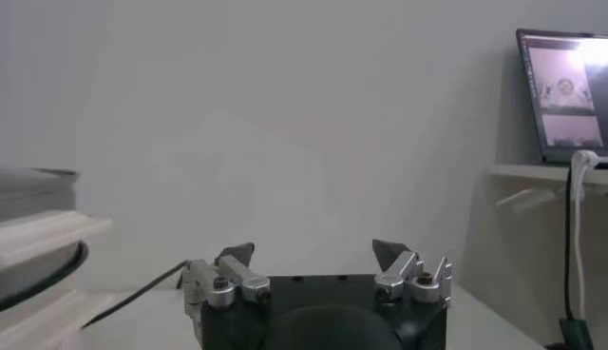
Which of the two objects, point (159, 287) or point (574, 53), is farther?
point (574, 53)

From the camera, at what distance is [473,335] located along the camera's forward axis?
41.8 cm

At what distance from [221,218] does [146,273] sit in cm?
16.4

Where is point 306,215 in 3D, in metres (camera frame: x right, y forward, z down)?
(0.000, 0.602, 0.067)

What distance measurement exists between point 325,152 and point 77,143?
42.7cm

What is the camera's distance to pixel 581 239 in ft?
1.548

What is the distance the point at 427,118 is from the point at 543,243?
336 mm

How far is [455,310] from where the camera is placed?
48.5 cm

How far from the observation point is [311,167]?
59.5cm

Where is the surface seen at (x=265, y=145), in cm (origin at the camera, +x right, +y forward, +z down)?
(-7.5, 57.6, -6.3)

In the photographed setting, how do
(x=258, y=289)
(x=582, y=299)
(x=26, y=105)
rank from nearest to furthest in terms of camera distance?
(x=258, y=289), (x=582, y=299), (x=26, y=105)

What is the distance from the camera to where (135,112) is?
20.88 inches

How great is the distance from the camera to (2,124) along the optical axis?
0.498 metres

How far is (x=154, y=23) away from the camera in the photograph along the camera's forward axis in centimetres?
52.0

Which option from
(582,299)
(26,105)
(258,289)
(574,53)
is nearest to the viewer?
(258,289)

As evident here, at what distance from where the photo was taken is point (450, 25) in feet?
2.042

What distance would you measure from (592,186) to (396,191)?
0.294m

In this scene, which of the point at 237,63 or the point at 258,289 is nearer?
the point at 258,289

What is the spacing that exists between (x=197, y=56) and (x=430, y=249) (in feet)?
1.924

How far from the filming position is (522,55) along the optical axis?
0.615 meters

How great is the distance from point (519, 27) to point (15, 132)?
3.159 ft

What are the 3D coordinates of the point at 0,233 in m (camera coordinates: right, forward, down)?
(-0.169, 0.171, 0.029)
